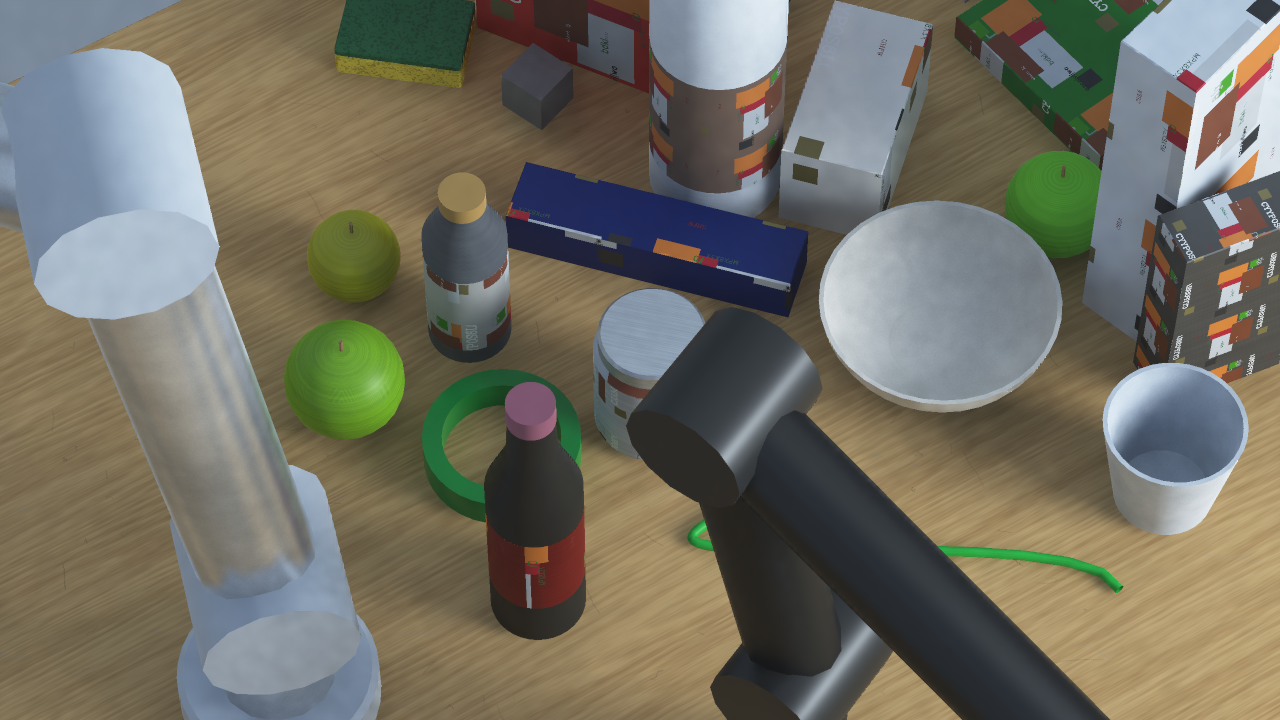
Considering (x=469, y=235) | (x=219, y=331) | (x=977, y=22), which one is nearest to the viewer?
(x=219, y=331)

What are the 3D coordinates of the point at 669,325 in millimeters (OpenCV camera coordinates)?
(18, -22, 2830)

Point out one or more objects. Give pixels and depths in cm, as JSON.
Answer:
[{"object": "box", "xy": [1216, 284], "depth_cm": 280.8}, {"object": "bottle", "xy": [535, 522], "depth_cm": 270.4}]

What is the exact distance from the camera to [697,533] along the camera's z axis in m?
2.858

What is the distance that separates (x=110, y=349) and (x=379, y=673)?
1.473 feet

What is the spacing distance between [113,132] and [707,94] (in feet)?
2.191

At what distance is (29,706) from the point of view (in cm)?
279.9

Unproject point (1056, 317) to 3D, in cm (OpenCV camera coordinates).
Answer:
(26.6, -2.7, 289.0)

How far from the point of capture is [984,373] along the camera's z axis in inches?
115.05

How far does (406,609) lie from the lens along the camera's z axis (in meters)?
2.835

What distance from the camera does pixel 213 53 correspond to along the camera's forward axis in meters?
3.066

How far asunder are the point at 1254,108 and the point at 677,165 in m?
0.384

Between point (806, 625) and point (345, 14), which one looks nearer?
point (806, 625)

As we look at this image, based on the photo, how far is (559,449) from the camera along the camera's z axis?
8.831ft

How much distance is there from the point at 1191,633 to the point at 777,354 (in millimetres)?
524

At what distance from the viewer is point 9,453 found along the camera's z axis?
2897 mm

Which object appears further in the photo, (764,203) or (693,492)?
(764,203)

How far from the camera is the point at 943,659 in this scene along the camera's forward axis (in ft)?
7.916
